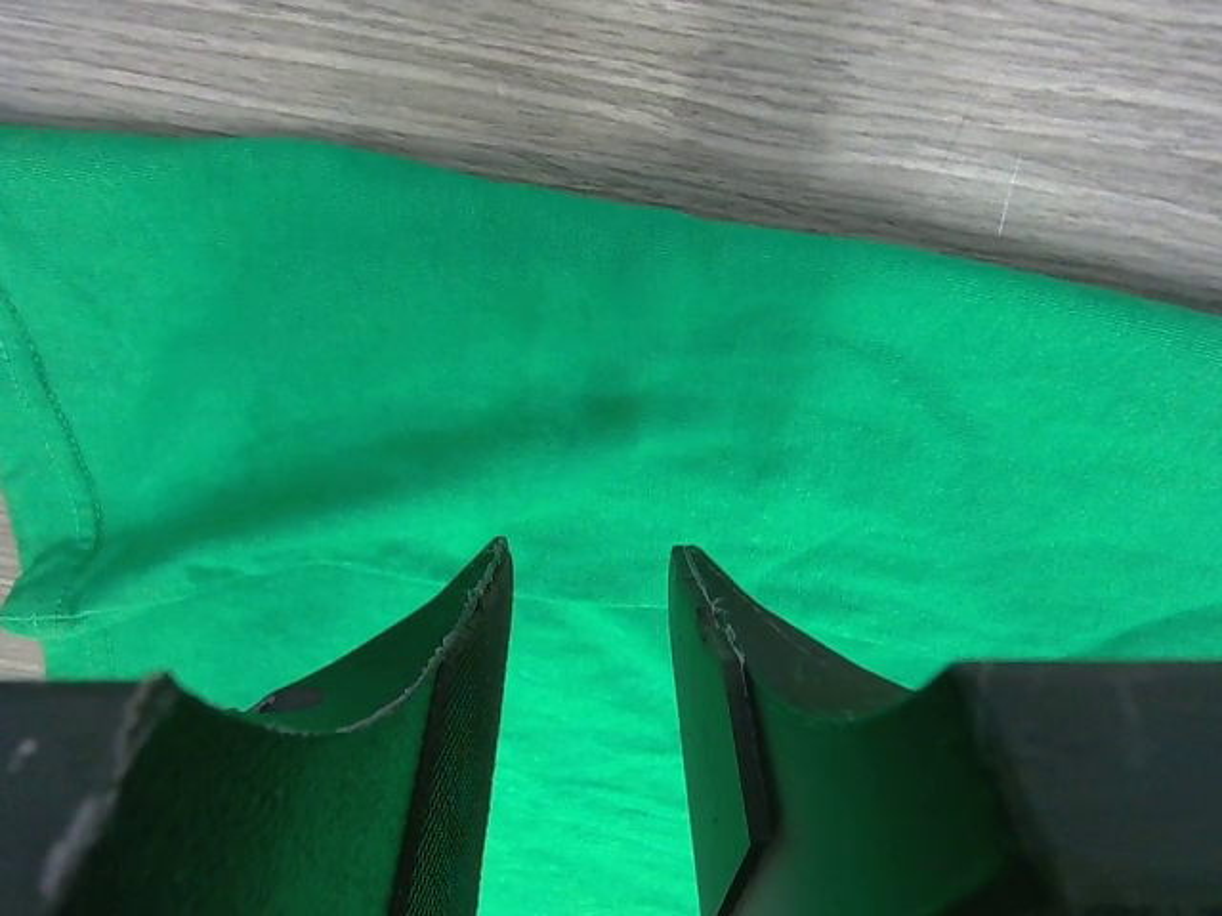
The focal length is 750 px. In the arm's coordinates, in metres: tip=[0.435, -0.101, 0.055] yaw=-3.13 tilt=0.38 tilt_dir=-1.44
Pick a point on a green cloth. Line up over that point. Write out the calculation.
Green cloth: pixel (302, 371)
Where the gripper would land: (604, 467)
Gap right in the image ≈ -0.069 m
Gap up in the image ≈ 0.023 m
Image right, in the arm's axes = (cos(yaw), sin(yaw)) = (cos(-3.13), sin(-3.13)) = (-1.000, -0.012)
Image up, in the arm's axes = (-sin(yaw), cos(yaw)) = (0.012, -1.000)
Move = gap right · image right + gap up · image up = -0.069 · (-1.000, -0.012) + 0.023 · (0.012, -1.000) = (0.069, -0.022) m
New position = tip + move = (0.435, -0.101) + (0.069, -0.022) = (0.504, -0.123) m
Distance to move = √(0.069² + (-0.022)²) = 0.072 m
Lined up before moving (within 0.02 m)? 0.072 ≥ 0.02, so no
